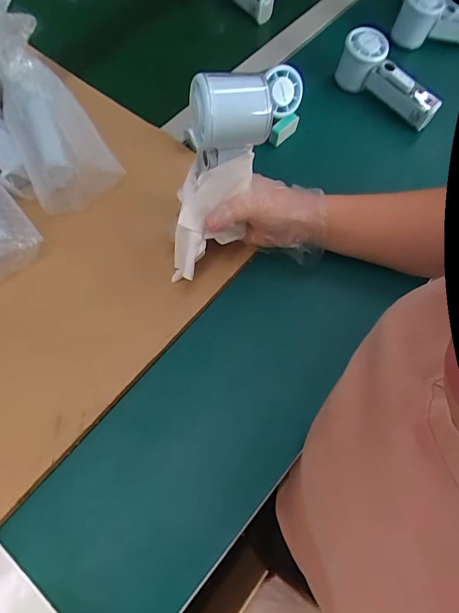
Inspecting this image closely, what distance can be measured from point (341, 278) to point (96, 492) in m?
0.338

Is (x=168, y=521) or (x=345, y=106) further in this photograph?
(x=345, y=106)

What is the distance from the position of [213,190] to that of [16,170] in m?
0.240

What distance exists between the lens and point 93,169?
46.4cm

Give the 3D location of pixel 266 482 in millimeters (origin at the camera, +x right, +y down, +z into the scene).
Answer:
(35, 170, 400)

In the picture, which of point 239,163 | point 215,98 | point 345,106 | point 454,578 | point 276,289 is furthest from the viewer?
point 345,106

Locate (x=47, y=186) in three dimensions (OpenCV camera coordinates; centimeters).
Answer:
(-20.4, -13.4, 46.3)

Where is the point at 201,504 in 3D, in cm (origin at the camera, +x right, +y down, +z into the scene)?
(-2.6, 18.7, 39.1)

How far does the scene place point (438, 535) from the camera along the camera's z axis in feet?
0.669

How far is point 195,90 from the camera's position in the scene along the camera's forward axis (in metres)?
0.333

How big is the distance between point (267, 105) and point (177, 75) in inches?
24.14

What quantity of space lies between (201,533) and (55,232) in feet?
1.162

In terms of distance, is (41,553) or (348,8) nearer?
(41,553)

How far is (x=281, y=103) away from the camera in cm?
51.7

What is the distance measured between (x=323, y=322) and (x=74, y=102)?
387 mm

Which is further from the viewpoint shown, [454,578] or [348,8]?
[348,8]

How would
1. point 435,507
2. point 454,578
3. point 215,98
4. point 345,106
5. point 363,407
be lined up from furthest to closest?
1. point 345,106
2. point 215,98
3. point 363,407
4. point 435,507
5. point 454,578

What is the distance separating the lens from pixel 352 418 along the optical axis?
29.0 centimetres

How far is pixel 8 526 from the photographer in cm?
36.7

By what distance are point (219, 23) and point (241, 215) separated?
56.1cm

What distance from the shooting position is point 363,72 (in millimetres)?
561

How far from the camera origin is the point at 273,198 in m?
0.409

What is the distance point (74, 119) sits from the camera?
0.471m
